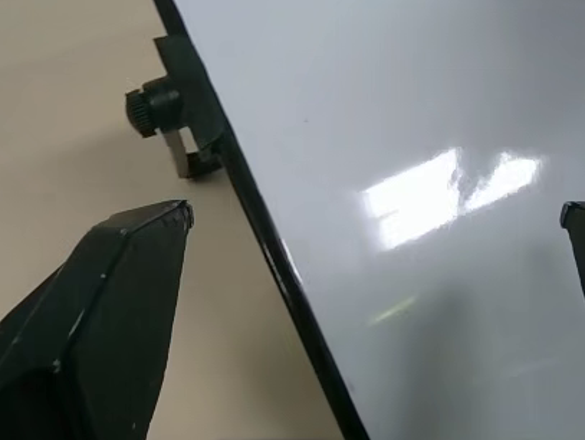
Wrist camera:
Between point (509, 52) and point (171, 294), the one lying at greater depth is point (509, 52).
From the camera's viewpoint, the farther of point (88, 370) and point (358, 30) is point (358, 30).
Point (361, 42) appears at a camera distance of 5.9 in.
The distance between the lens and point (196, 33) is 6.0 in.
The depth of point (122, 276) is 2.9 in.
